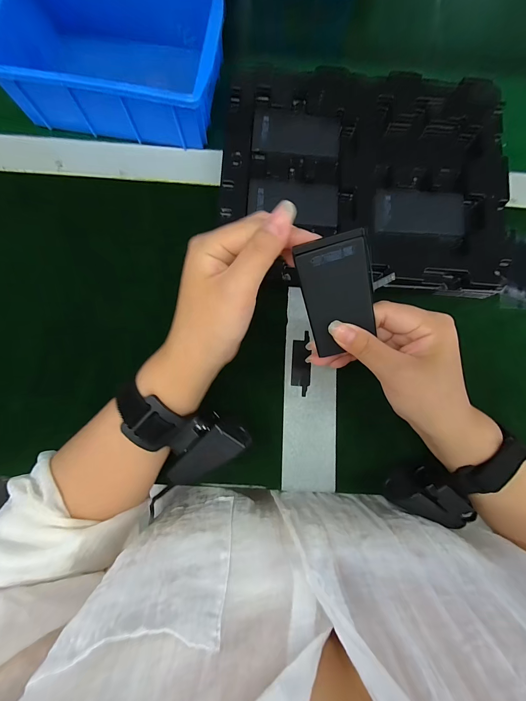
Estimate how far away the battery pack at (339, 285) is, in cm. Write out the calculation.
Edge pixels: (315, 240), (343, 353)
Actual size: about 8.0 cm
Size in the image = sqrt((343 - 315)^2 + (353 - 240)^2) = 116 px
Focal length: about 290 px
Distance from the camera = focal length * actual size / size in the image = 290 * 8.0 / 116 = 20.0 cm
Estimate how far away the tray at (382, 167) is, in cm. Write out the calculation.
Edge pixels: (220, 181), (509, 181)
Actual size: about 29.3 cm
Size in the image = 509 - 220 = 289 px
Distance from the camera = focal length * actual size / size in the image = 290 * 29.3 / 289 = 29.4 cm
